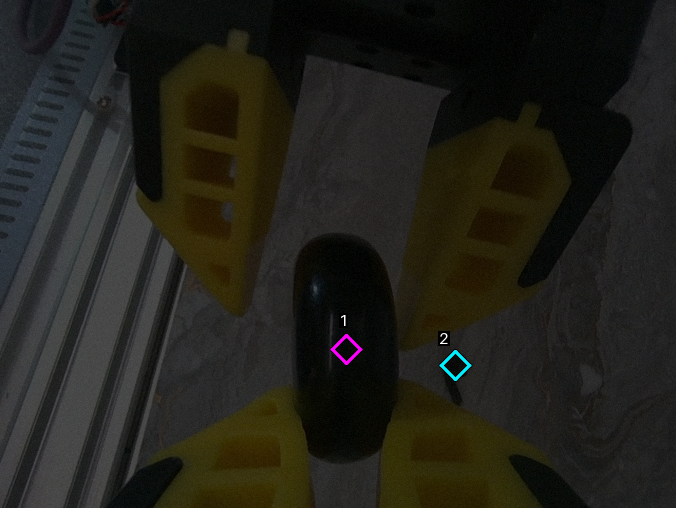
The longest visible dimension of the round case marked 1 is 0.05 meters.
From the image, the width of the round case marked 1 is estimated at 0.02 meters.
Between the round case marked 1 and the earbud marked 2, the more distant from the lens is the earbud.
